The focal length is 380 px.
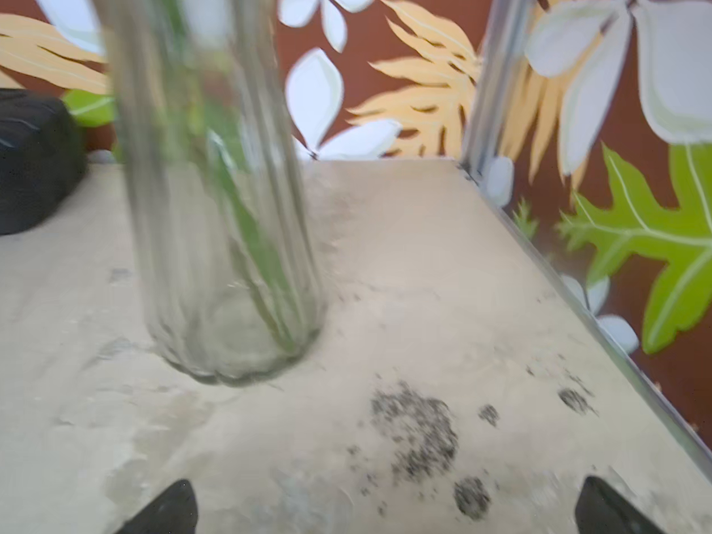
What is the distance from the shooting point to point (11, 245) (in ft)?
1.025

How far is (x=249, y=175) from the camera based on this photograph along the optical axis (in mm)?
164

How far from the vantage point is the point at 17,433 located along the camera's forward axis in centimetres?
20.5

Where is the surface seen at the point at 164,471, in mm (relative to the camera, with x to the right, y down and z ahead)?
(-94, 94, 192)

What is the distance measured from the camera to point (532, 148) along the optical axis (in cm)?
44.2

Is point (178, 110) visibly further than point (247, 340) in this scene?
No

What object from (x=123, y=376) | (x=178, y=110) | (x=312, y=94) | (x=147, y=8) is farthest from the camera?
(x=312, y=94)

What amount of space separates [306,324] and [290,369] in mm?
36

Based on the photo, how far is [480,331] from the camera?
0.273 metres

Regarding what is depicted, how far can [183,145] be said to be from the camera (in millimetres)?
157

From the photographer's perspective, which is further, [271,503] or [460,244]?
[460,244]

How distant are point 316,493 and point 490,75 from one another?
469mm

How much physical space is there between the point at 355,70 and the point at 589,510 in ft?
1.510

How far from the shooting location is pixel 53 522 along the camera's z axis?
17.5 cm

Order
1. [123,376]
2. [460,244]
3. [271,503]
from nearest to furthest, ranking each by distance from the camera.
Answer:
[271,503] → [123,376] → [460,244]

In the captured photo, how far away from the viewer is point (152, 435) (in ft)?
0.678

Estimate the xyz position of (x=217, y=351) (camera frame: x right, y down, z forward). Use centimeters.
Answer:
(-7.3, 4.3, 21.0)

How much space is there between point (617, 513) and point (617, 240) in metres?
0.321

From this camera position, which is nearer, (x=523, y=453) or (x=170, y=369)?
(x=523, y=453)

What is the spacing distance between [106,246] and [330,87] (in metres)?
0.285

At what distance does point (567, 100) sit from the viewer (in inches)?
15.01

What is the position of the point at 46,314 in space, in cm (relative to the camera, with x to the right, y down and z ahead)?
(-20.2, 2.9, 26.5)

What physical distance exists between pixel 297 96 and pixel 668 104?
361mm
